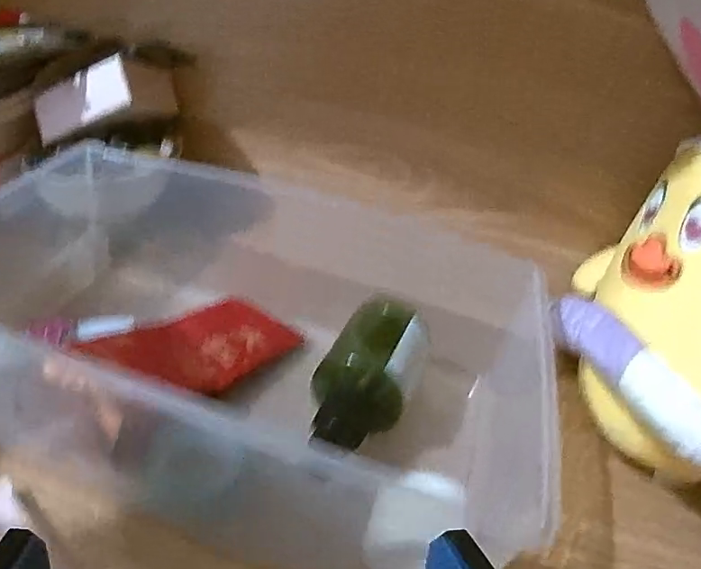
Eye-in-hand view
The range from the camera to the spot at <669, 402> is 7.9 inches.
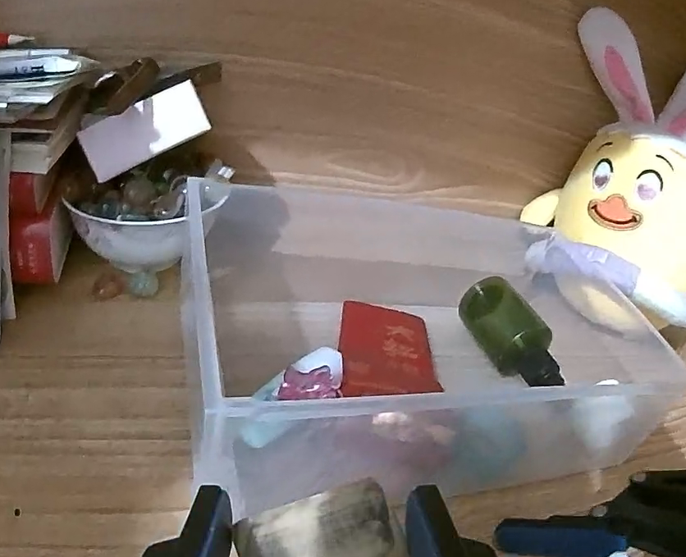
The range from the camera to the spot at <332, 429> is 6.1 inches.
